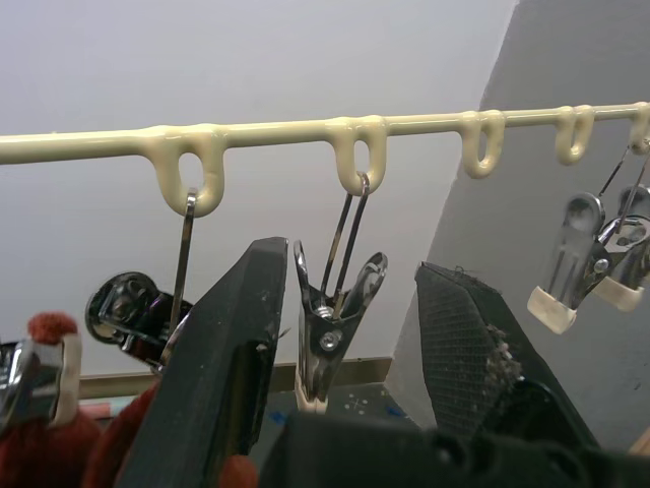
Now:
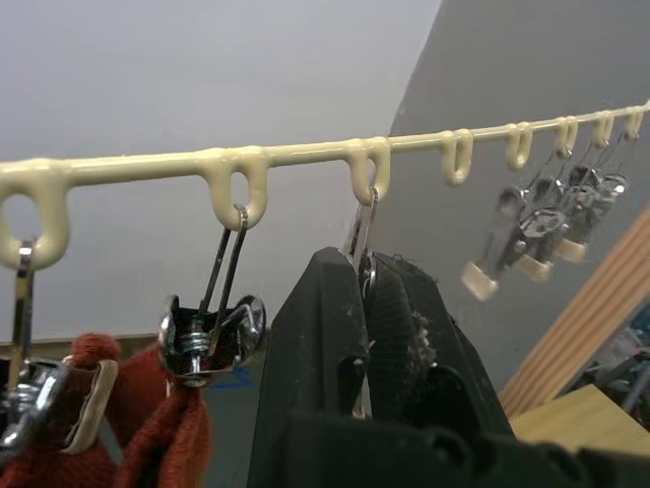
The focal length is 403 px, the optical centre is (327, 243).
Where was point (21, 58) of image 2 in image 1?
[117, 107]
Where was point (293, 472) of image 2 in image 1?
on the gripper
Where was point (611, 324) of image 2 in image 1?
out of view
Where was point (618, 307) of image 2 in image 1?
out of view
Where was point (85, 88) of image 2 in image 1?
hidden
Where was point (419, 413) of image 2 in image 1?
on the gripper
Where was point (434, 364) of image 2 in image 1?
on the gripper
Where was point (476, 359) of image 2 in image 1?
on the gripper
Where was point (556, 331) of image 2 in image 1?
out of view
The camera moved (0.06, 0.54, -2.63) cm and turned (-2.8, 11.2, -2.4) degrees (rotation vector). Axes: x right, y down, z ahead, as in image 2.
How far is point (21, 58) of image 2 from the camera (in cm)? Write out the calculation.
Match in image 1: (117, 107)
Lens distortion: too large to triangulate
Estimated depth ≈ 61.0 cm
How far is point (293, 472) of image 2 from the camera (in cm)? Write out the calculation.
Match in image 1: it moves with the camera, so can't triangulate
Estimated depth ≈ 4.5 cm
